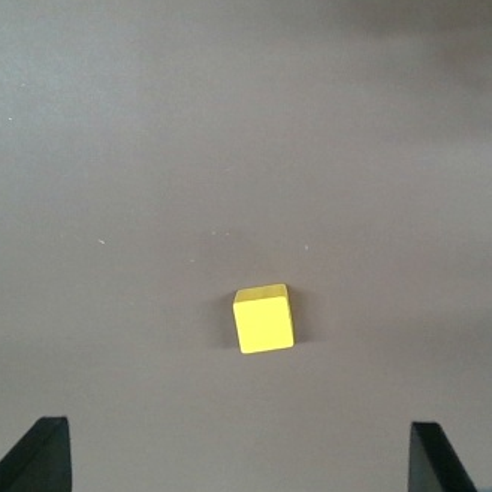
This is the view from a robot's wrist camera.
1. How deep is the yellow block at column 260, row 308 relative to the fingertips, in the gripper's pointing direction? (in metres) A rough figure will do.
0.36 metres
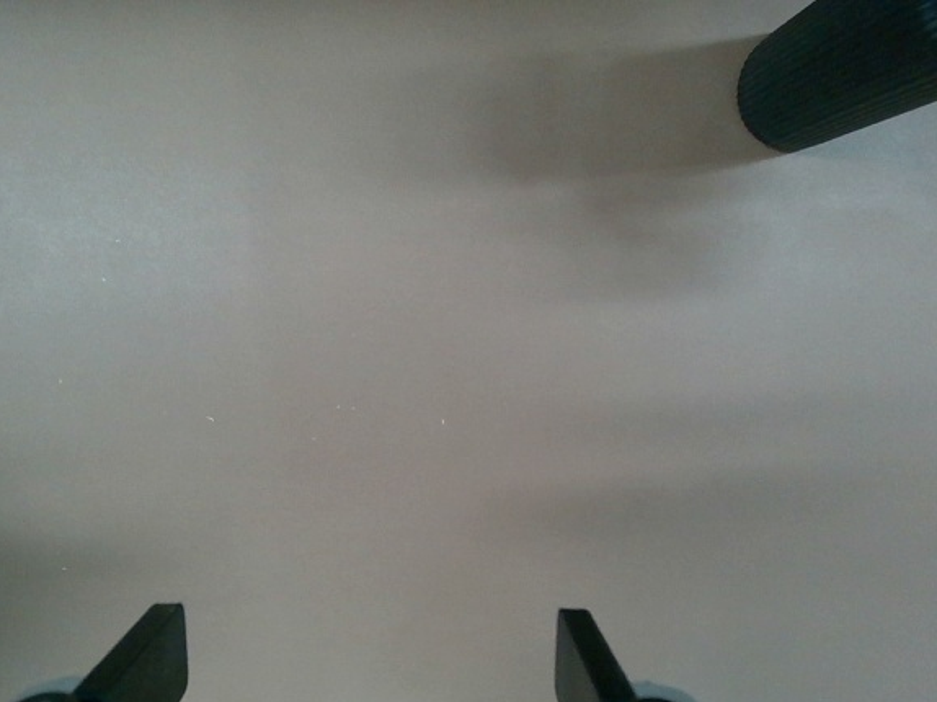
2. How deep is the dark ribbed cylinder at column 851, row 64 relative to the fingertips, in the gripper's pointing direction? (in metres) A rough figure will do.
0.25 metres
